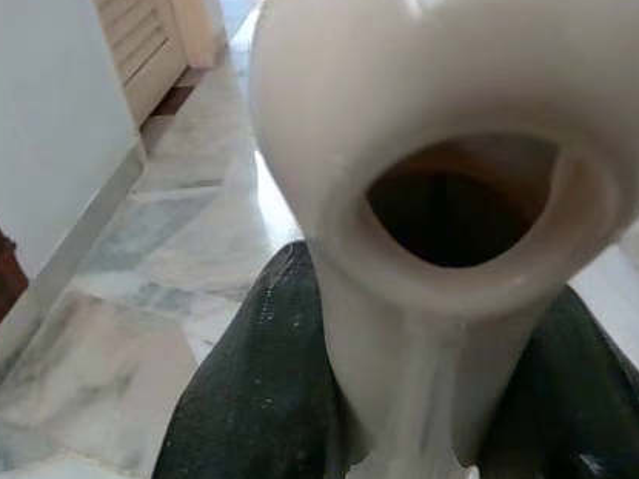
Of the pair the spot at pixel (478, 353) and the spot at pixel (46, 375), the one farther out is the spot at pixel (46, 375).
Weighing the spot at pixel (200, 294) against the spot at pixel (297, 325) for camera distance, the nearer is the spot at pixel (297, 325).
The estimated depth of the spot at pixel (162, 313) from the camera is 115.7 centimetres.
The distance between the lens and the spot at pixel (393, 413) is 6.5 centimetres.
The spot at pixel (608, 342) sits 7.0 centimetres from the camera.
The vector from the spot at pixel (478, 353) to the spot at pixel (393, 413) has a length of 1.2 centimetres.
